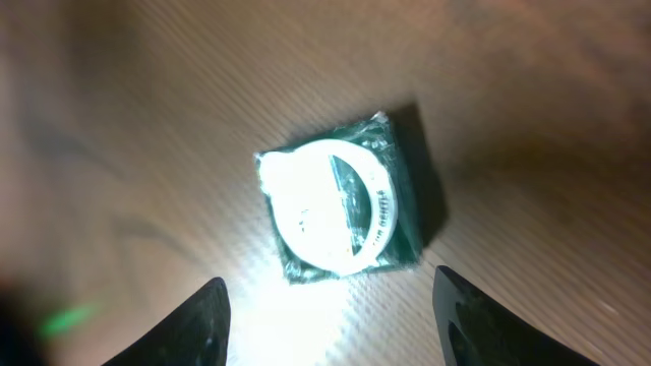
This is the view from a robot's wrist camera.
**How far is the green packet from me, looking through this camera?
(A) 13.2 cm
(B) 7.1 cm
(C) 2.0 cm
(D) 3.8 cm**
(A)

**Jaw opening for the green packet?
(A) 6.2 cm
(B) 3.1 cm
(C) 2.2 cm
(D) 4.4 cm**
(A)

